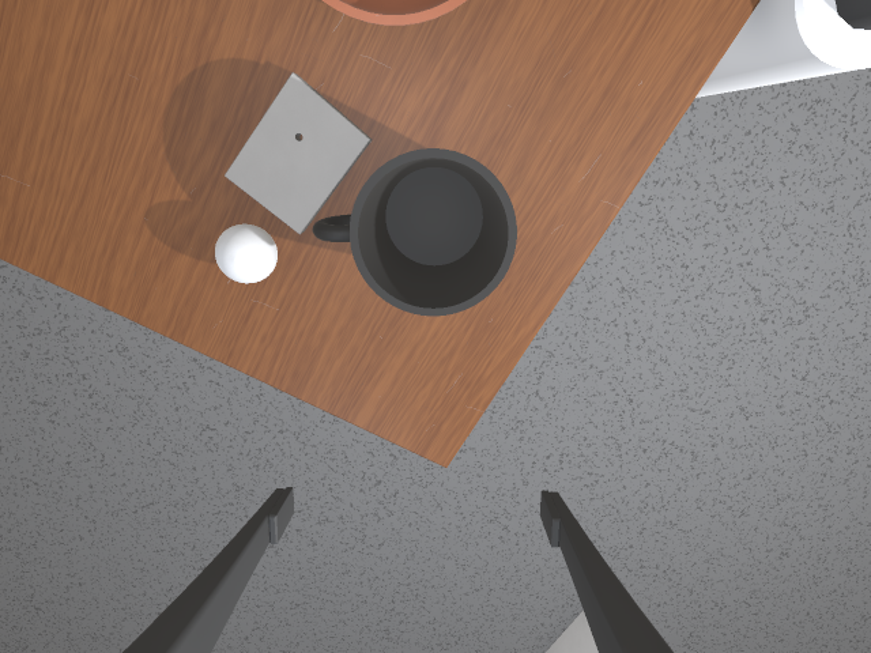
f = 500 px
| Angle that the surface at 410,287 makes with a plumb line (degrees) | 6 |
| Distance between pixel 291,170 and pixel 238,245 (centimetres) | 6.0 |
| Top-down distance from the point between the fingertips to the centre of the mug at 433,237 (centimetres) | 5.4 |
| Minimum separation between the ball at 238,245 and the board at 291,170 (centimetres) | 1.2 |
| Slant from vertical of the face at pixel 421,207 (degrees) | 90 |
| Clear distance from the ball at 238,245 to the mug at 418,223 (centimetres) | 4.0 |
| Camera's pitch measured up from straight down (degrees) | 20 |
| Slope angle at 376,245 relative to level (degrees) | 84 |
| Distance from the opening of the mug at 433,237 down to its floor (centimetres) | 7.4 |
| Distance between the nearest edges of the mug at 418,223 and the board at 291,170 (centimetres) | 1.6 |
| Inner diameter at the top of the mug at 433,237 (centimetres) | 8.3 |
